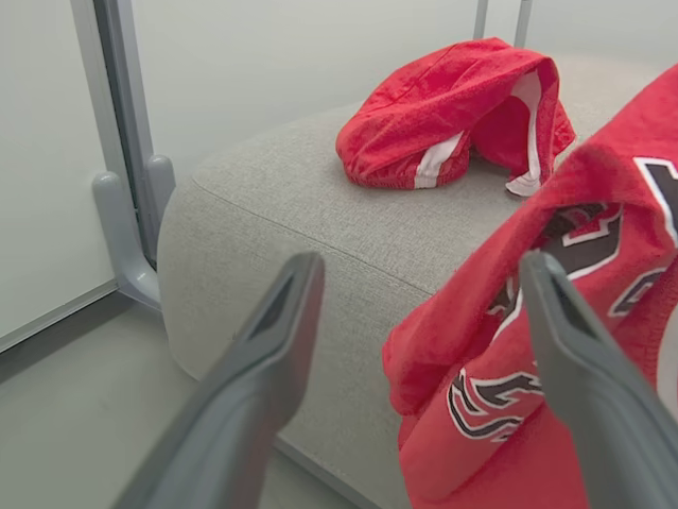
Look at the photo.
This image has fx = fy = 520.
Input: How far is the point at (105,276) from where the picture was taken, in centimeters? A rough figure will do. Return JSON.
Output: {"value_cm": 84}
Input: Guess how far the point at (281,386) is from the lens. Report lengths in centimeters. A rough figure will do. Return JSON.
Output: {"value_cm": 8}
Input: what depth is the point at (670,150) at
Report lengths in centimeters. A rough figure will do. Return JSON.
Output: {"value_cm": 14}
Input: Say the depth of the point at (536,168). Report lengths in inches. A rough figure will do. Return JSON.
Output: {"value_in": 16}
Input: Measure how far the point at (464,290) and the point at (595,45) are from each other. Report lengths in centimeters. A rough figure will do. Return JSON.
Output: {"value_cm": 134}
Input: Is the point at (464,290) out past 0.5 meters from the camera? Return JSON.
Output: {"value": false}
